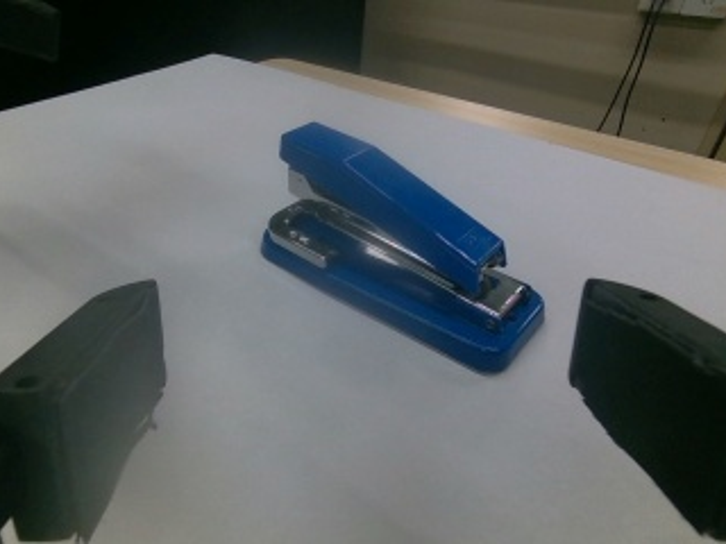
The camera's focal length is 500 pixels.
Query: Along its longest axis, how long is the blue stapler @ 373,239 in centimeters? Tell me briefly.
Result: 13.0 cm end to end.
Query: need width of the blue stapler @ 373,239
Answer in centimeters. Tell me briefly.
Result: About 5.8 cm.
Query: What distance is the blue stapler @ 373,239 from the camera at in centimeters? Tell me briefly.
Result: Looks like 21.7 cm.
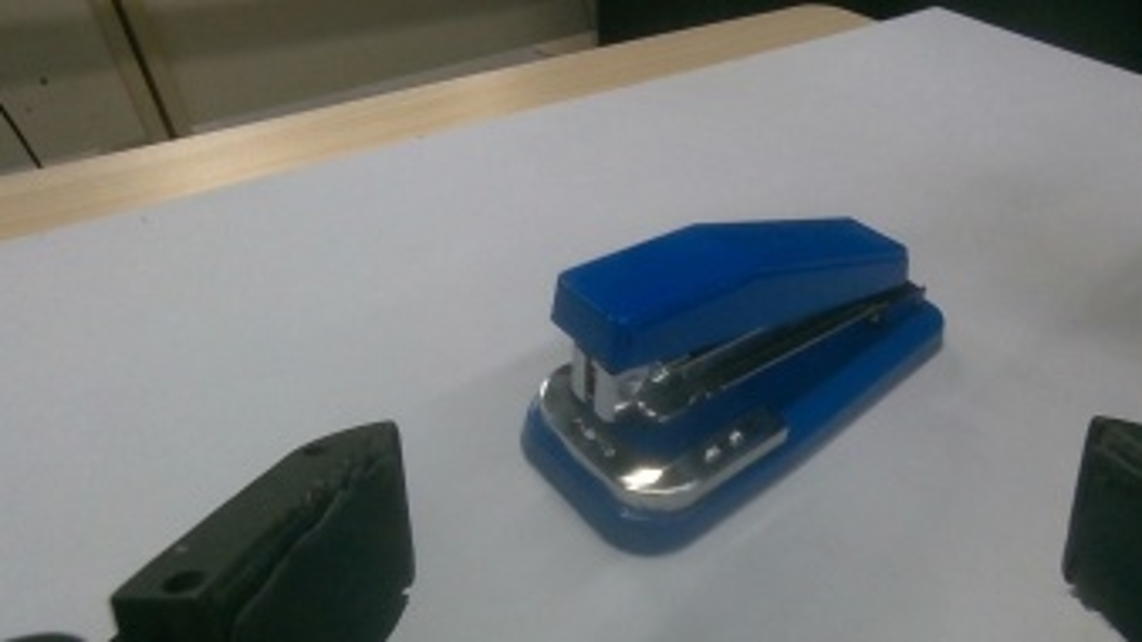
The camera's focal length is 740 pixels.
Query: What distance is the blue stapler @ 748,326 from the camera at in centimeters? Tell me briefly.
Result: Looks like 17.3 cm.
